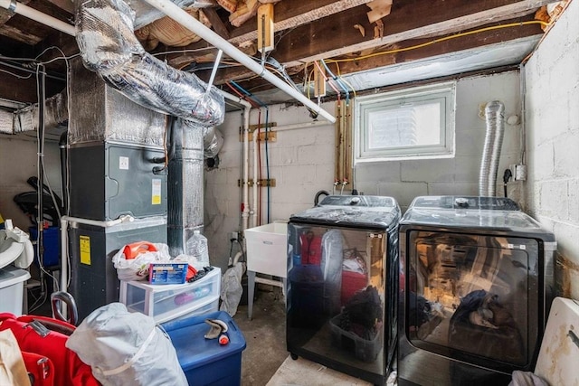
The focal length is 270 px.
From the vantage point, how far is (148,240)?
7.45ft

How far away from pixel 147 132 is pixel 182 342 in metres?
1.64

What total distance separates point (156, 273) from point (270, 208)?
5.48 feet

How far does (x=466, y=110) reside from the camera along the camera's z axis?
7.79 feet

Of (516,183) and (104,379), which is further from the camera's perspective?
(516,183)

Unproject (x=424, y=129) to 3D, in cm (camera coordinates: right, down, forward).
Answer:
(124, -58, 252)

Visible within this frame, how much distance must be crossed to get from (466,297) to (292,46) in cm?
197

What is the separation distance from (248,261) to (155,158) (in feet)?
4.13

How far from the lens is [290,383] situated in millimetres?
1754

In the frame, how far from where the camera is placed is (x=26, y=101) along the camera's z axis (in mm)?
2555

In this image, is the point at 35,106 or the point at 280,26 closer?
the point at 280,26

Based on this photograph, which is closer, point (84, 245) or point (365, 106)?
point (84, 245)

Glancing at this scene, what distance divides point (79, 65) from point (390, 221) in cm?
255

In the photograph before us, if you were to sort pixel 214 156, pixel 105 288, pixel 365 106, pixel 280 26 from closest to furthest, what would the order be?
1. pixel 280 26
2. pixel 105 288
3. pixel 365 106
4. pixel 214 156

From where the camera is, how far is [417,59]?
6.79 feet

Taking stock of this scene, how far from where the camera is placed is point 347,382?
5.80ft

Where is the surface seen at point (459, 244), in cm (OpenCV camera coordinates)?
(92, 28, 149)

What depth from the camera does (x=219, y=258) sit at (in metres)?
3.67

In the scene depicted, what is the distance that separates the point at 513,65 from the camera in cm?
221

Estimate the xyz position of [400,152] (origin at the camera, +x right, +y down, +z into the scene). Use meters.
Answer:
(1.05, -0.38, 2.60)

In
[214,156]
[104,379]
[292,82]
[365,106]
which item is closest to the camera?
[104,379]

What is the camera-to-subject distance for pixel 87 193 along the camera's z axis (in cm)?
206

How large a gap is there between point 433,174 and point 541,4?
53.3 inches
